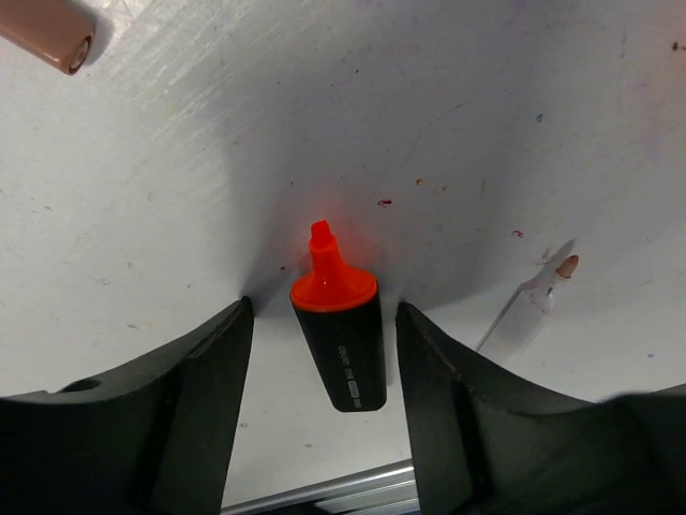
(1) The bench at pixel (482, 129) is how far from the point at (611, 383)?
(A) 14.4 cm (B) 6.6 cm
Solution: A
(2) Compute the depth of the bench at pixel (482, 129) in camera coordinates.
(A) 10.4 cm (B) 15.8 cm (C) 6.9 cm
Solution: A
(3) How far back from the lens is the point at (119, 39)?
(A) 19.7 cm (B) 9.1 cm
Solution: B
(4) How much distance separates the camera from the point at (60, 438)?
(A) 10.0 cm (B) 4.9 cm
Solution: B
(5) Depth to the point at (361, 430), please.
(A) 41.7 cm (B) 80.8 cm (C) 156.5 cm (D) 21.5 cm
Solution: D
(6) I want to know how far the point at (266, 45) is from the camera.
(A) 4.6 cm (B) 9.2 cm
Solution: B
